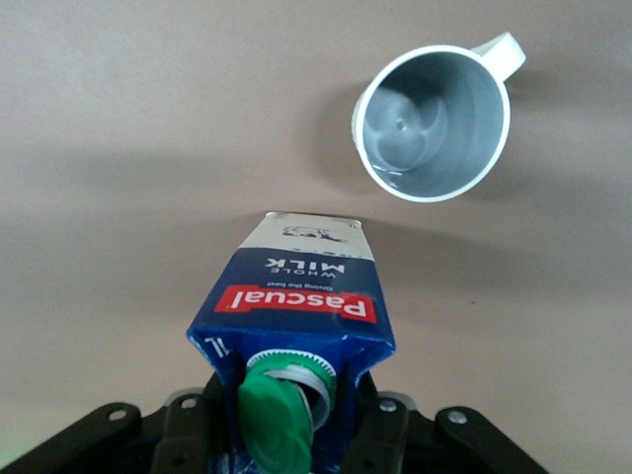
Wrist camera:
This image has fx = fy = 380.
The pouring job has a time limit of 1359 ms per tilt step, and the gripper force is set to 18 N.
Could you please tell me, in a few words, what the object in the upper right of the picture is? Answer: A white mug
Is it the case that the spot at pixel (x=8, y=164) is closer to the camera than the spot at pixel (x=190, y=426)? Answer: No.
Of the spot at pixel (x=602, y=58) and the spot at pixel (x=342, y=296), which lies nearer to the camera? Answer: The spot at pixel (x=342, y=296).
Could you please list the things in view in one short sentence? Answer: A carton held by a black gripper and a white mug are on view above a plain beige surface.
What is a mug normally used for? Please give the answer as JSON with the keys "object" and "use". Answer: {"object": "mug", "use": "holding drinks"}
Tell me the distance from the camera to the spot at pixel (x=561, y=385). Answer: About 14.2 inches.
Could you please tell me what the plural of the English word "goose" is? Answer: The plural of "goose" is "geese".
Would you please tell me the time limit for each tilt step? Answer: The time limit for each tilt step is 1359 ms.
Are the camera and the milk at (x=295, y=297) more than 7 inches apart? Answer: No.
